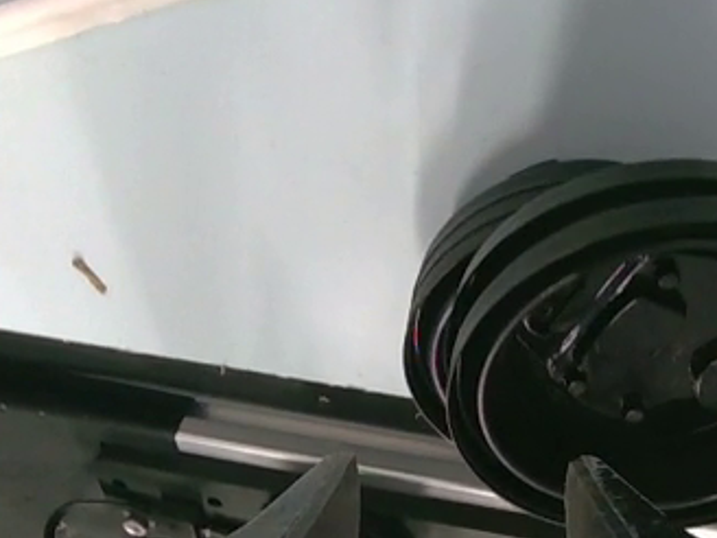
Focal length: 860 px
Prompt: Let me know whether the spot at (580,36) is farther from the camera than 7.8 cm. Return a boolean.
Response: true

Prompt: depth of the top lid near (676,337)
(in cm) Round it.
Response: 17 cm

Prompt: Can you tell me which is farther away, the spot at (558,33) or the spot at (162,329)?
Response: the spot at (162,329)

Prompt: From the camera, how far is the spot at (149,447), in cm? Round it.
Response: 34 cm

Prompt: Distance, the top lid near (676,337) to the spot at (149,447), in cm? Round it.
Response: 23 cm

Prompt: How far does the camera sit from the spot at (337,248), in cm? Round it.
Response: 25 cm

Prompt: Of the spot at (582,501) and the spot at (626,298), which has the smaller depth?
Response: the spot at (582,501)

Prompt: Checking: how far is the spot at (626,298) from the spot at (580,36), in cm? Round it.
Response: 6 cm

